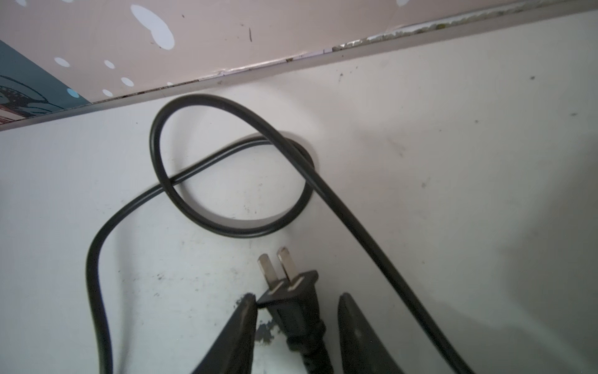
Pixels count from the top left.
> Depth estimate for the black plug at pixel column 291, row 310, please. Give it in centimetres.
8.6
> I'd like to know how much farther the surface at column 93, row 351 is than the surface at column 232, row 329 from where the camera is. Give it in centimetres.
4.9
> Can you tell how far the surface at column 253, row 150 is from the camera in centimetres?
12.8
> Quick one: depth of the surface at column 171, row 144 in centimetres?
14.3
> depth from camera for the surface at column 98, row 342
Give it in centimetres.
10.9
